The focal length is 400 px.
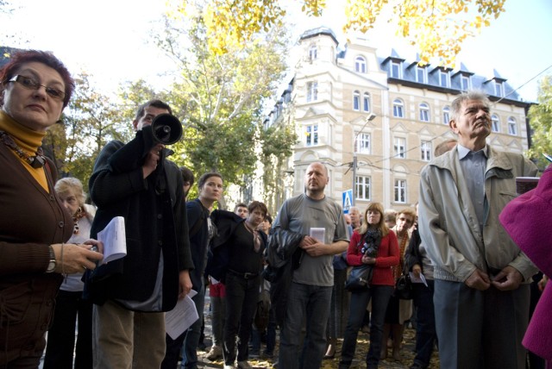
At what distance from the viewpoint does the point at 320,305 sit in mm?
4418

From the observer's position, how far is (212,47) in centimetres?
937

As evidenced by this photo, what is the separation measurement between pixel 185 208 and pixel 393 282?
3.43 meters

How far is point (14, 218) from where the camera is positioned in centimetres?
170

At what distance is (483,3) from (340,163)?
78.7 ft

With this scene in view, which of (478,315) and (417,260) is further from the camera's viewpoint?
(417,260)

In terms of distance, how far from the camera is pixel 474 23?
8570mm

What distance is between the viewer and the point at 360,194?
32.7 meters

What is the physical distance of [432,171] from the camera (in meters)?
3.20

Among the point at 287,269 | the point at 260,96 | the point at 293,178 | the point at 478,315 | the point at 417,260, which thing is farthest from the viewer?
the point at 293,178

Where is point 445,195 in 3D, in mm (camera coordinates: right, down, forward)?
(1289, 82, 3031)

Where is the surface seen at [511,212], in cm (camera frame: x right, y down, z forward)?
(109, 13, 183)

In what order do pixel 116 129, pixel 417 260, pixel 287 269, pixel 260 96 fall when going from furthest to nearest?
1. pixel 260 96
2. pixel 116 129
3. pixel 417 260
4. pixel 287 269

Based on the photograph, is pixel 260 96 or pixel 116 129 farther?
pixel 260 96

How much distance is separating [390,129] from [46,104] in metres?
34.5

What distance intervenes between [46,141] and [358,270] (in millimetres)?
15149

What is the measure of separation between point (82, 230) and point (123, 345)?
197 centimetres

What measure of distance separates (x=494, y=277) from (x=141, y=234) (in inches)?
93.9

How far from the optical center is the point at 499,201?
9.34ft

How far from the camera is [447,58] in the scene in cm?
898

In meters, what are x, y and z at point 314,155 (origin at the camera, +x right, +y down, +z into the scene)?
(3.08, -2.32, 32.00)

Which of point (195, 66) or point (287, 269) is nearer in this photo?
point (287, 269)

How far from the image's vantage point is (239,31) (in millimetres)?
8945
